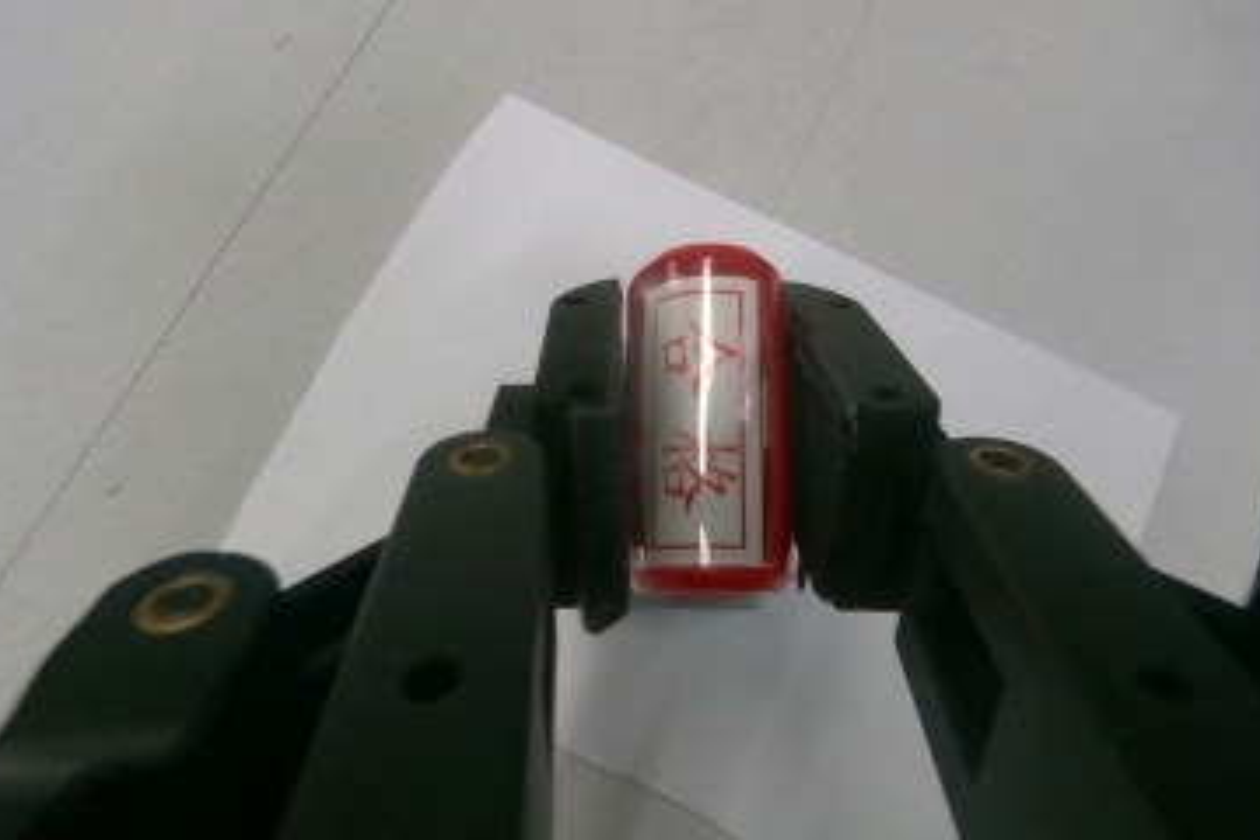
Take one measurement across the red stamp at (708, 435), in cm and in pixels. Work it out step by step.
Physical size ≈ 4.7 cm
Edge pixels: (708, 246), (708, 593)
Size in pixels = 593 - 246 = 347 px
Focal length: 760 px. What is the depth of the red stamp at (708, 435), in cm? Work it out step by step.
Depth = focal length · physical size / size in pixels = 760 · 4.7 / 347 = 10.3 cm
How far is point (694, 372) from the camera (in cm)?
10.2
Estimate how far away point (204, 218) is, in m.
0.145
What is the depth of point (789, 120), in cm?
15.6
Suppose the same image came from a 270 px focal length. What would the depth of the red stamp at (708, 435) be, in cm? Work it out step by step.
Depth = focal length · physical size / size in pixels = 270 · 4.7 / 347 = 3.7 cm
